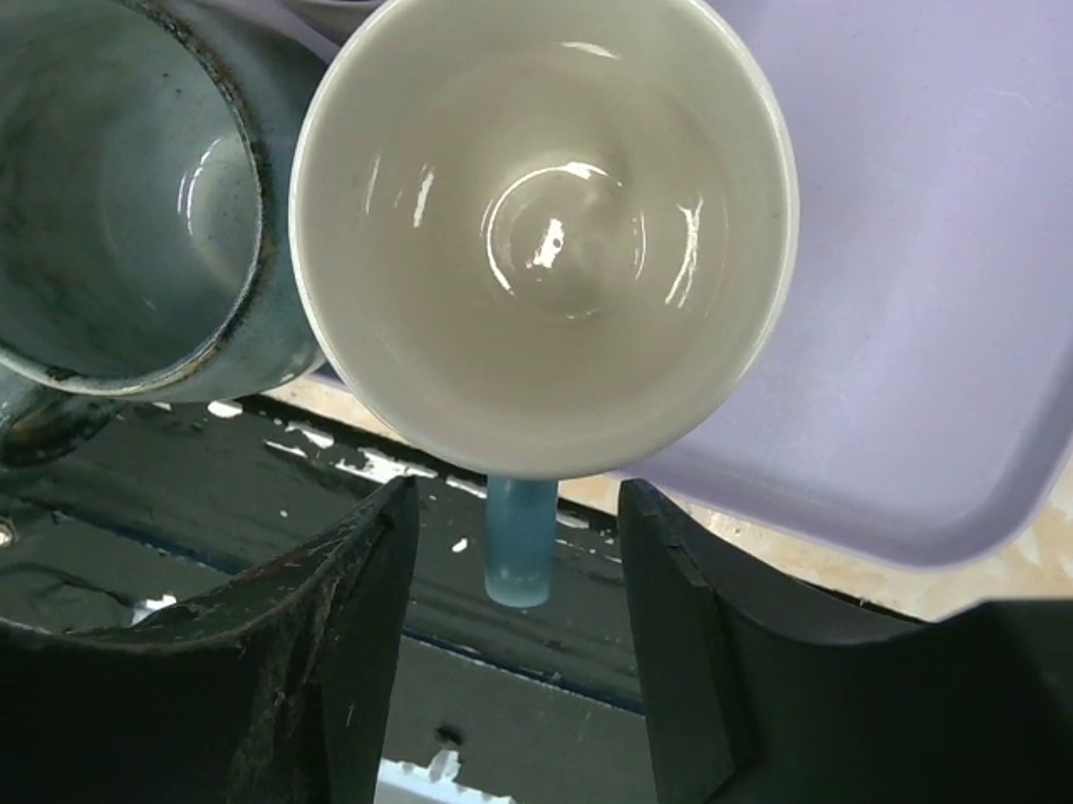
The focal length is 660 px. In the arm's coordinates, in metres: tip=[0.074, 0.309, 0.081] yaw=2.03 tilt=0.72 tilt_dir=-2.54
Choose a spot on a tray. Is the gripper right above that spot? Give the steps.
Tray: pixel (896, 431)
Spot straight below the gripper: (520, 496)
Gap right in the picture ≈ 0.111 m
Gap up in the picture ≈ 0.004 m
Picture right, in the arm's axes = (cos(yaw), sin(yaw)) = (cos(2.03), sin(2.03)) = (-0.443, 0.896)
Picture up, in the arm's axes = (-sin(yaw), cos(yaw)) = (-0.896, -0.443)
Move = gap right * picture right + gap up * picture up = 0.111 * (-0.443, 0.896) + 0.004 * (-0.896, -0.443) = (-0.053, 0.098) m
Goal = tip + move = (0.074, 0.309) + (-0.053, 0.098) = (0.021, 0.407) m
Length of the move = sqrt((-0.053)^2 + 0.098^2) = 0.111 m
Lined up (within 0.02 m)? 0.111 >= 0.02, so no
